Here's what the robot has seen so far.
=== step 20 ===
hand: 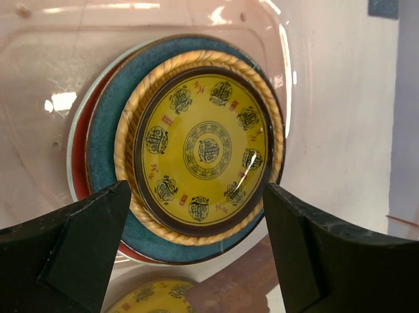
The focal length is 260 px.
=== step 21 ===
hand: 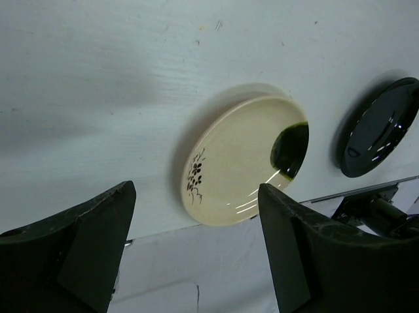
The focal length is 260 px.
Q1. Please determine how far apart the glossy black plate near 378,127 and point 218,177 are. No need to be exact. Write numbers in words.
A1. Twenty-seven centimetres.

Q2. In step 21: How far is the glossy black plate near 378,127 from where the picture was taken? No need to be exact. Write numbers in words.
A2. Thirty-seven centimetres.

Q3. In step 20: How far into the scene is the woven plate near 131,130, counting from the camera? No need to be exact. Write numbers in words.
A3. Nineteen centimetres.

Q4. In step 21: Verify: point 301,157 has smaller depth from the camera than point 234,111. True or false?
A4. False.

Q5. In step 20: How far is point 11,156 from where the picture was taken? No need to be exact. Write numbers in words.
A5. Nineteen centimetres.

